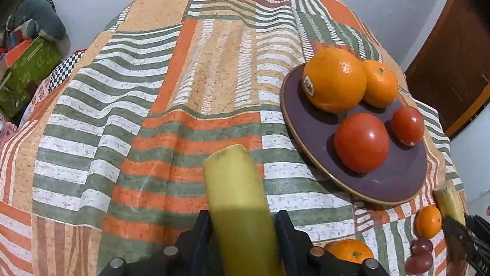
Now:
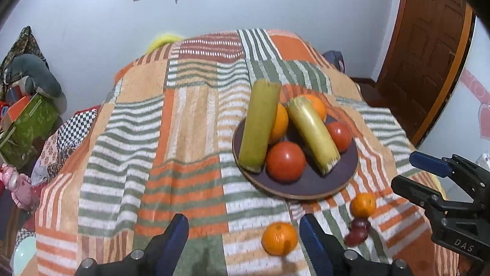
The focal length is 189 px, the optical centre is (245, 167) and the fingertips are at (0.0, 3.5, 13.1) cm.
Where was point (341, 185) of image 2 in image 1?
[418, 190]
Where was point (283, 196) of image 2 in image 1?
[352, 193]
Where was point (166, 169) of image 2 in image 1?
[169, 121]
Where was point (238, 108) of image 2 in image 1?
[286, 54]
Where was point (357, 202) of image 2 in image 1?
[427, 217]
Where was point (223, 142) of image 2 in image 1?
[266, 93]
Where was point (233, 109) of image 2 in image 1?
[279, 53]
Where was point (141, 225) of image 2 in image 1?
[115, 216]
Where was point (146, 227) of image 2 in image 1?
[124, 220]
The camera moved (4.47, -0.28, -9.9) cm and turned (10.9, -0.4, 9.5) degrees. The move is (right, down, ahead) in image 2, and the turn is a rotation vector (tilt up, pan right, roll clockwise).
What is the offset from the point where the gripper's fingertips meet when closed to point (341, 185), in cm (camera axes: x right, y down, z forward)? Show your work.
Match in image 1: (418, 190)
Lens distortion: too large to triangulate
Estimated depth ≈ 22.1 cm
Right of the camera ≈ 12.4 cm
Down from the camera ≈ 2.4 cm
Offset = (right, down, depth) - fingertips = (12.4, 2.4, 22.1) - (0.0, 3.5, 13.1) = (12.4, -1.1, 9.0) cm
Would the fingertips close on that exact spot? no
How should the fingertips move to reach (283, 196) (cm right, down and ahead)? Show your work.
Match in image 1: (352, 193)
Lens distortion: too large to triangulate
Estimated depth ≈ 22.0 cm
Right of the camera ≈ 4.6 cm
Down from the camera ≈ 3.4 cm
Offset = (right, down, depth) - fingertips = (4.6, 3.4, 22.0) - (0.0, 3.5, 13.1) = (4.6, -0.1, 8.9) cm
Would the fingertips close on that exact spot? no
